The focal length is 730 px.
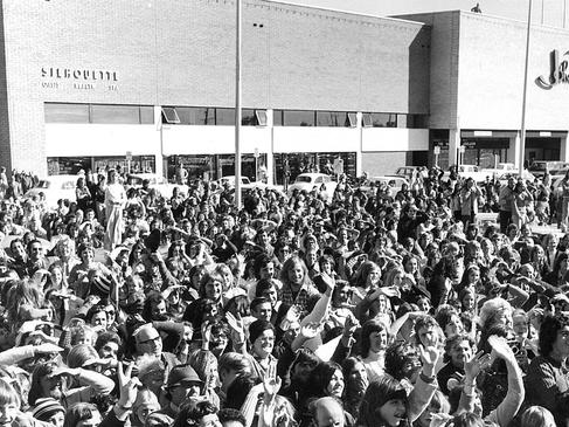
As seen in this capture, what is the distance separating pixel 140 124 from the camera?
33.6 meters

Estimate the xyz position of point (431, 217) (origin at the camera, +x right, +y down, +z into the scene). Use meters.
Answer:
(2.75, 0.07, 13.61)

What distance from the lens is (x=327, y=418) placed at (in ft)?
13.6

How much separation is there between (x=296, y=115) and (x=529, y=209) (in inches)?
898

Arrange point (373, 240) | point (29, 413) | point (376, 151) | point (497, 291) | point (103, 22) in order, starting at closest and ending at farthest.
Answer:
point (29, 413)
point (497, 291)
point (373, 240)
point (103, 22)
point (376, 151)

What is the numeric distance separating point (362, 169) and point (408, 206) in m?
30.3

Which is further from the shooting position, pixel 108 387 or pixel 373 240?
pixel 373 240

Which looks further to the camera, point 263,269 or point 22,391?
point 263,269

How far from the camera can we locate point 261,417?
14.3 feet

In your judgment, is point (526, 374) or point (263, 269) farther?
point (263, 269)

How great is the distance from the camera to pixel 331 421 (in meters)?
4.12

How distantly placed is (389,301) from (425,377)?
2.62m

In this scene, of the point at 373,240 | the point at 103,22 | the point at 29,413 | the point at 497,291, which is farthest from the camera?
the point at 103,22

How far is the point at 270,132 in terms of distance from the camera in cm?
3885

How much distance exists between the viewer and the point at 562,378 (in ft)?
15.8

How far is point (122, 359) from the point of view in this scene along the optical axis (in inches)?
223

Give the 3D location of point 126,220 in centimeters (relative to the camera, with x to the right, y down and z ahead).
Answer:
(-318, 14, 1496)

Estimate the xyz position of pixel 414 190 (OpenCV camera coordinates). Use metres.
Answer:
(3.97, -0.72, 22.31)

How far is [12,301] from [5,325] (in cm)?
33

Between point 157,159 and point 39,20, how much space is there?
25.7 feet

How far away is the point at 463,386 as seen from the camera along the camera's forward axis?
467 cm

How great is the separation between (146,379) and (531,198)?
14038 mm

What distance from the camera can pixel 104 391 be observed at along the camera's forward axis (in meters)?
5.07
